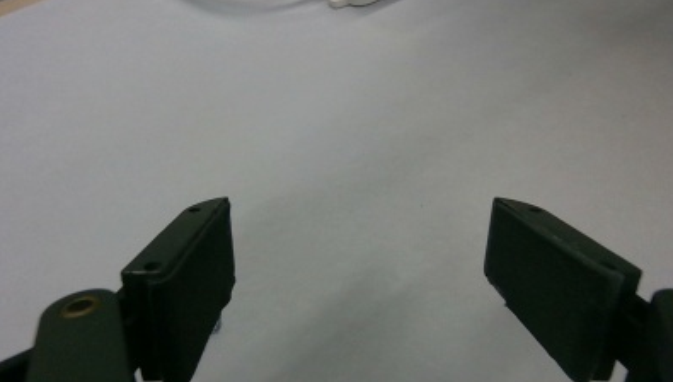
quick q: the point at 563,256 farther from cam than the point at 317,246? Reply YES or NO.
NO
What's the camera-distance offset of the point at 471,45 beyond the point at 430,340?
Approximately 3.3in
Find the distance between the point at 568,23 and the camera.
Approximately 8.3in
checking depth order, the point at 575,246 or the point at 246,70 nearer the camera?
The point at 575,246
